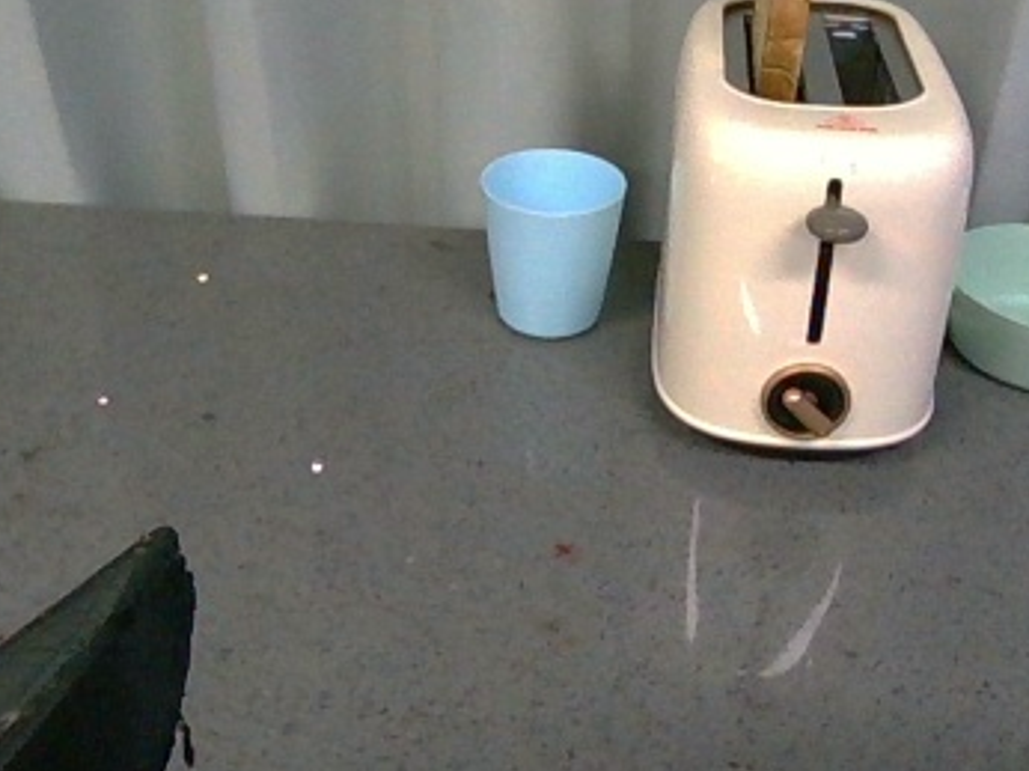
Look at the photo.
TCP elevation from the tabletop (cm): 27
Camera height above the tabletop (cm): 34
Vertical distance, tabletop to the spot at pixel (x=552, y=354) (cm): 0
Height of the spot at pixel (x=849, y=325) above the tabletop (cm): 8
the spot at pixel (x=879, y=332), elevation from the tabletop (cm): 8
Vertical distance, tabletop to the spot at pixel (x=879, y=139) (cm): 16
